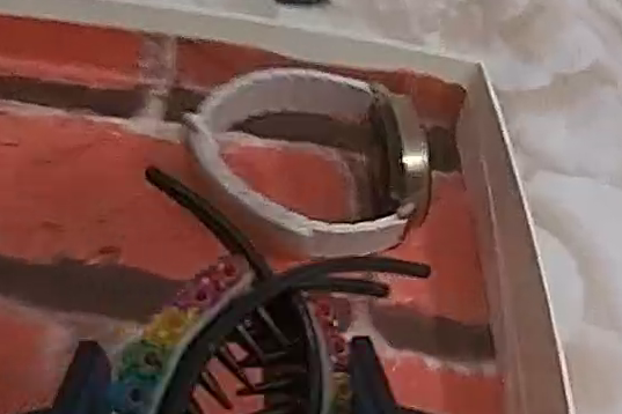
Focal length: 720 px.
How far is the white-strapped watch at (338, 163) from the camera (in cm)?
21.3
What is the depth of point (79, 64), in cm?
26.3
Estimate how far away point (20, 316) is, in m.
0.19
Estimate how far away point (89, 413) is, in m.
0.10
